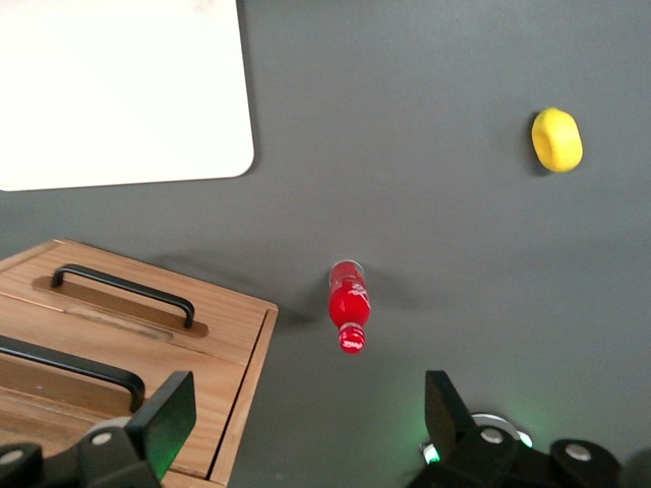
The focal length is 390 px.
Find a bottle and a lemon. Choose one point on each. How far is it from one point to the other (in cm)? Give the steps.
Bottle: pixel (349, 305), depth ≈ 47.2 cm
Lemon: pixel (554, 131), depth ≈ 48.5 cm
Gap in the image plane ≈ 33.5 cm
Depth gap = 48.5 - 47.2 = 1.3 cm
Straight-line distance = sqrt(gap in the image plane^2 + depth gap^2) = sqrt(33.5^2 + 1.3^2) = 33.5 cm
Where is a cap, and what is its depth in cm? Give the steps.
Pixel: (351, 332)
Opposite edges: (351, 322), (351, 353)
Span in the image = 353 - 322 = 31 px
Actual span ≈ 3.3 cm
Depth = focal length * actual span / span in the image = 390 * 3.3 / 31 = 41.5 cm
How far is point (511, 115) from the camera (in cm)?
52.1
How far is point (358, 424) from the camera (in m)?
0.686
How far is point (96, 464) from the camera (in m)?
0.086
